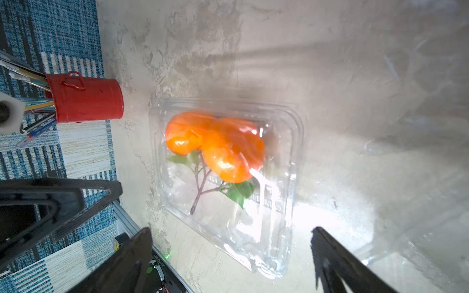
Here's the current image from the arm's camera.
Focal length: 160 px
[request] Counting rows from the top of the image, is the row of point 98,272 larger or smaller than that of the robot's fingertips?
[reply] The row number is larger for point 98,272.
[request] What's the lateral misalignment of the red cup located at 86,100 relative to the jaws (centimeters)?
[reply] 30.8 cm left.
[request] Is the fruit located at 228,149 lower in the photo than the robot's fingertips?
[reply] No.
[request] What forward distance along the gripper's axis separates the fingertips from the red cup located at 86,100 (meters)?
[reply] 0.281 m forward.
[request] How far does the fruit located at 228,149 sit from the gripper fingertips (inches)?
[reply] Around 3.2 in, I'd say.
